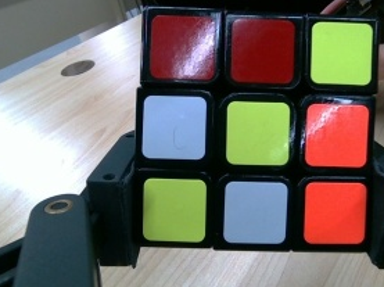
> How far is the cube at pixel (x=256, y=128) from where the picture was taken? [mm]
79mm
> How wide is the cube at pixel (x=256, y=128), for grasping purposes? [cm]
6.2cm
